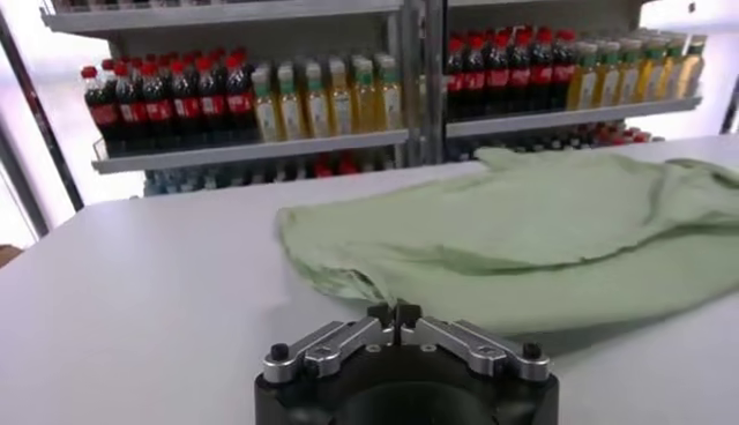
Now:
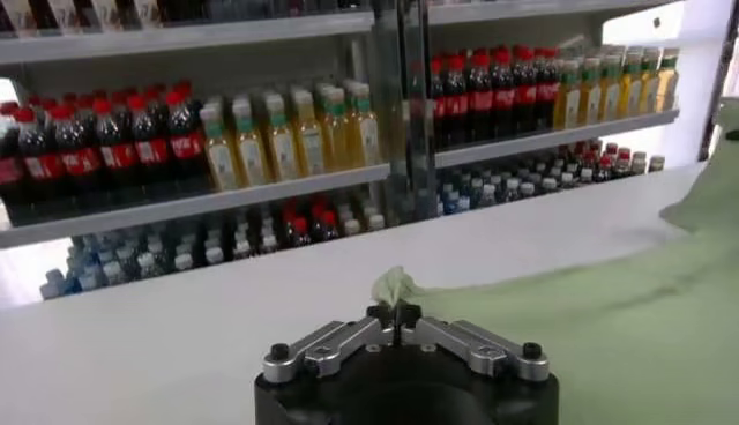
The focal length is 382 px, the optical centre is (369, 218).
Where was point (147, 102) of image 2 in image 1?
[210, 64]
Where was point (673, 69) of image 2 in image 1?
[699, 56]
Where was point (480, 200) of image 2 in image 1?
hidden
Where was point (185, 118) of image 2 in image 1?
[239, 79]
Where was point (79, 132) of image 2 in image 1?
[158, 86]
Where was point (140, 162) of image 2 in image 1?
[203, 113]
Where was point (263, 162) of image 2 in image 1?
[301, 120]
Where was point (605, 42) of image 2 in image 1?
[641, 25]
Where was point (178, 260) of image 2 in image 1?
hidden
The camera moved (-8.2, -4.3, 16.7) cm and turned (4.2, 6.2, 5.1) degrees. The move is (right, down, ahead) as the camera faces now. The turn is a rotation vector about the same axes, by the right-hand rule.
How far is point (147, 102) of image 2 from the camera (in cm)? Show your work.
In image 1: (210, 64)
Lens distortion: small
Corrected for the turn = (210, 64) rotated by (-4.2, -6.2, -5.1) degrees = (151, 105)
Parallax in x = 151 − 147 = 4 px, too small to triangulate
Estimated depth ≈ 84.9 cm
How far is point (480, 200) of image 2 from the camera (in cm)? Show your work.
In image 1: hidden, so can't triangulate
Estimated depth ≈ 113.2 cm
